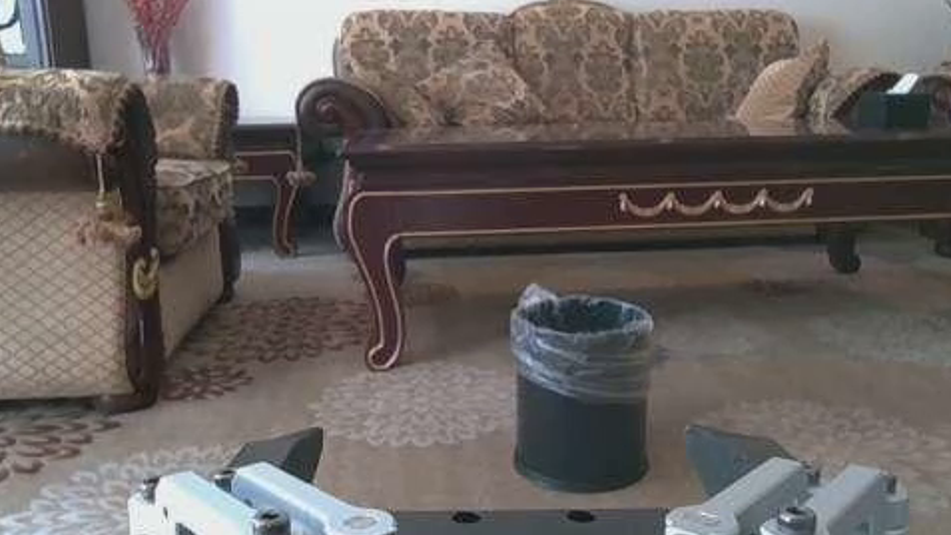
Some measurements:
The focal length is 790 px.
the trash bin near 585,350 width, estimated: 20 cm
